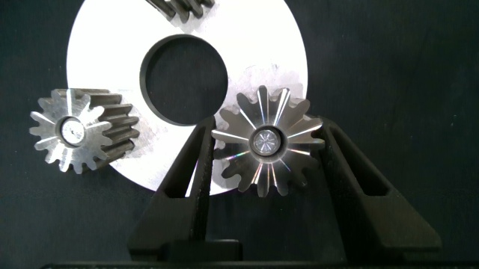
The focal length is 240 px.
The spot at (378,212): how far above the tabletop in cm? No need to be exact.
7
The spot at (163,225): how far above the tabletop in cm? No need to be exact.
8
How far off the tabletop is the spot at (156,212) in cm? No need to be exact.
8
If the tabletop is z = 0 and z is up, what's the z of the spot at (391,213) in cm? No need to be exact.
7
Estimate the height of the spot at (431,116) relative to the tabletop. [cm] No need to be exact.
0
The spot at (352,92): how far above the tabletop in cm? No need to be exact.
0
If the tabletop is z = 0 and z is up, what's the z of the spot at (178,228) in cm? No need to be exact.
8
